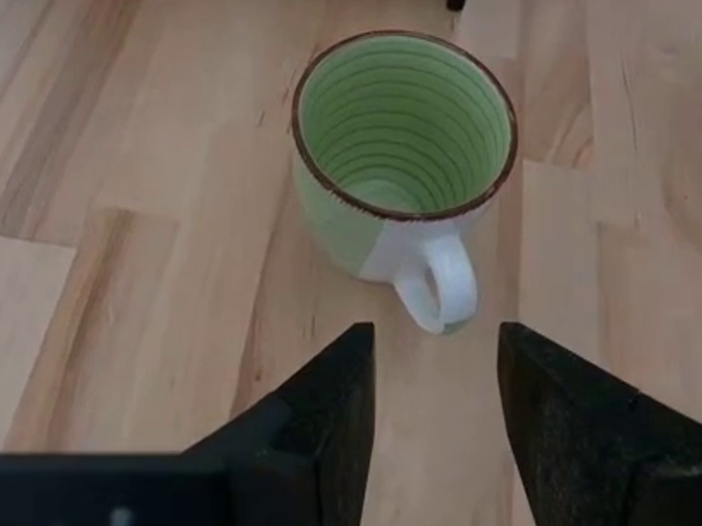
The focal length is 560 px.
After going 300 millimeters forward, am I still short of the green mug at <400, 140>? True or false?
False

For alignment with the green mug at <400, 140>, what lateral step should the arm take (mm)?
Measured left/right from the fingertips, the green mug at <400, 140> sits 8 millimeters to the left.

